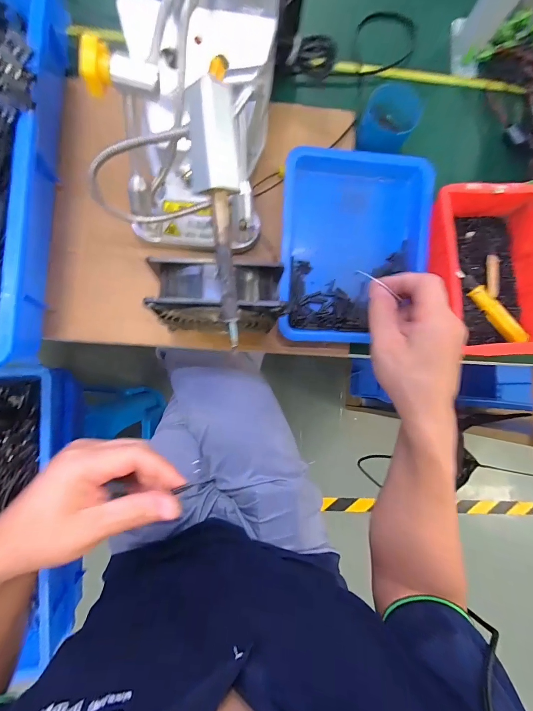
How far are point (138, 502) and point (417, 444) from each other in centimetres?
23.5

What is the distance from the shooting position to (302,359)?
114.4 cm

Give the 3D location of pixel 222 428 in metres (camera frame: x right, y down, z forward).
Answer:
(-0.062, 0.103, 0.451)

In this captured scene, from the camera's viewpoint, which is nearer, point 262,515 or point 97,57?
point 97,57

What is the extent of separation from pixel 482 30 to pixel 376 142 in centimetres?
19.7

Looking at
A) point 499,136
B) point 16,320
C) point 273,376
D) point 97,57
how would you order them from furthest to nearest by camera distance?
point 273,376
point 499,136
point 16,320
point 97,57

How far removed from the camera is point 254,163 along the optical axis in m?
0.39

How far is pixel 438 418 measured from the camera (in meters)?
0.28

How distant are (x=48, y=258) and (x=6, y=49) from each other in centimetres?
18.7

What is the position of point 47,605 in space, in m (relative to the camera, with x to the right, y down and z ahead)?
(-0.314, 0.358, 0.454)

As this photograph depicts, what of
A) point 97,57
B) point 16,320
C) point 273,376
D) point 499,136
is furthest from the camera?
point 273,376

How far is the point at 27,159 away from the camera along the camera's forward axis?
0.31 m

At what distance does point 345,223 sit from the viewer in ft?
1.29

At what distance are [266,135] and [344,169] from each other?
0.366 ft

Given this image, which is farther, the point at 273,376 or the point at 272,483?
the point at 273,376

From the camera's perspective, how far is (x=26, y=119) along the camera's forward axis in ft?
1.00

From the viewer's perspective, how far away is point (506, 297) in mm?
415

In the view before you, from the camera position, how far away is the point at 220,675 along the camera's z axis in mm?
206

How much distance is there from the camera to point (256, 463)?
0.46 metres

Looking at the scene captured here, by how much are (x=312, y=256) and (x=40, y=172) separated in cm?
30.6

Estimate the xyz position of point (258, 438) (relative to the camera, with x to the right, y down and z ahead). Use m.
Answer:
(-0.012, 0.119, 0.456)

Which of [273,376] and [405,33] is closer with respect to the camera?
[405,33]

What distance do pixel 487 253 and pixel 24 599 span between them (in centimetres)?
61.5
